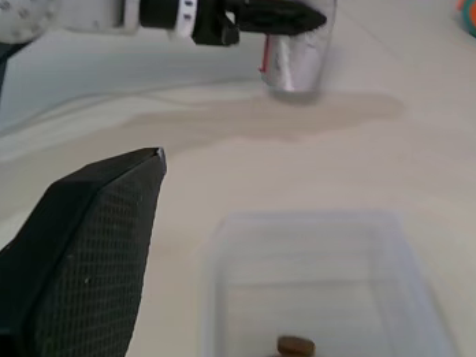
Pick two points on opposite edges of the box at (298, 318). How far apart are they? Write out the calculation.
True size ≈ 11.8 cm
Edges: (203, 321), (436, 316)
Size in the image = √((436 - 203)² + (321 - 316)²) = 233 px
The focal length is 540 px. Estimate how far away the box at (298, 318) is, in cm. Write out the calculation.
Distance from the camera = focal length · true size / size in the image = 540 · 11.8 / 233 = 27.3 cm
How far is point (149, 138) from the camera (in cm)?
40.6
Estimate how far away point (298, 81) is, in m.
0.46
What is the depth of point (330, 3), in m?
0.44
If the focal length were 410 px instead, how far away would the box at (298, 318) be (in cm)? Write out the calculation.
Distance from the camera = focal length · true size / size in the image = 410 · 11.8 / 233 = 20.8 cm
